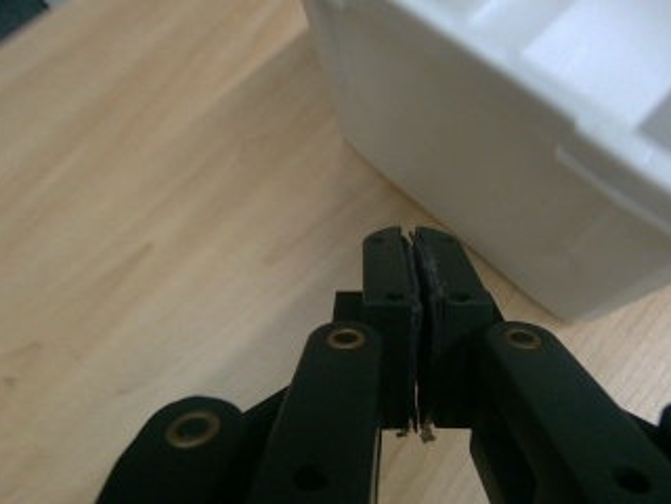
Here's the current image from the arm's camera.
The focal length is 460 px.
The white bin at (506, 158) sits 130 millimeters from the camera.
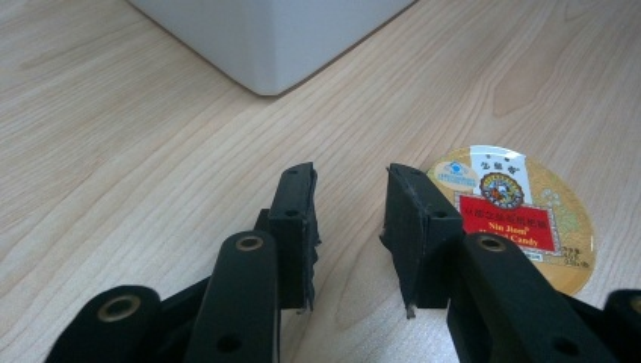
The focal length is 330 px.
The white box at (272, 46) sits 148 millimeters from the camera.
